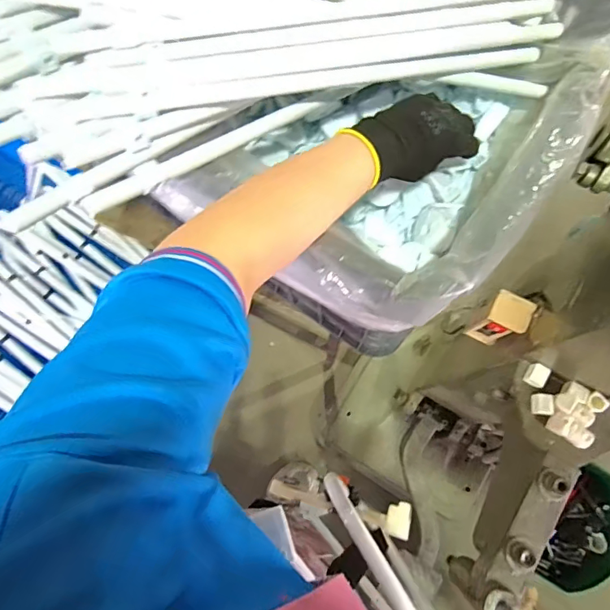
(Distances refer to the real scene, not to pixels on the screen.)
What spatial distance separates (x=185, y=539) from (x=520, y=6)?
0.618 meters

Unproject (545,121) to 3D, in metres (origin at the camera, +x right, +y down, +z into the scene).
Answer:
(0.229, -0.175, 0.433)

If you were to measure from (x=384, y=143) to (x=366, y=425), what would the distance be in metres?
1.034

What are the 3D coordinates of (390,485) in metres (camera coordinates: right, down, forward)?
(0.237, 0.502, 1.266)

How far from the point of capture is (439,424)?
1.188m

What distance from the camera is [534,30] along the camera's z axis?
20.55 inches

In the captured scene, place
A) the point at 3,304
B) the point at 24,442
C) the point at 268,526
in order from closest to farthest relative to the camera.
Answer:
the point at 24,442, the point at 268,526, the point at 3,304

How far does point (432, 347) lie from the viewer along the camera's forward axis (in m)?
1.347

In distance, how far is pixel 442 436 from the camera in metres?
1.225

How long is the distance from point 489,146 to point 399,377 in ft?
2.787

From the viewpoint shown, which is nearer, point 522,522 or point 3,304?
point 522,522

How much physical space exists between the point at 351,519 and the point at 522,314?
13.05 inches

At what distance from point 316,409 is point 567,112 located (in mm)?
1128

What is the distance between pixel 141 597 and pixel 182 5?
52.1 centimetres

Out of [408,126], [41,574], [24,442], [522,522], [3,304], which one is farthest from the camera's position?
[3,304]

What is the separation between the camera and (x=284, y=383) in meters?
1.453

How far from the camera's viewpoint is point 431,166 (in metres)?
0.451

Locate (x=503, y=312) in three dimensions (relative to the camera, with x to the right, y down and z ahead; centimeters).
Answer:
(25.6, 0.9, 58.5)

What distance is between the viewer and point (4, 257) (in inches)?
33.75

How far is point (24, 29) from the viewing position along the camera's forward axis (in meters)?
0.433

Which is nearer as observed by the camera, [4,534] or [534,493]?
[4,534]

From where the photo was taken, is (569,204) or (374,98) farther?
(569,204)

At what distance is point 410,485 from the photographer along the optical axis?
1.191 metres
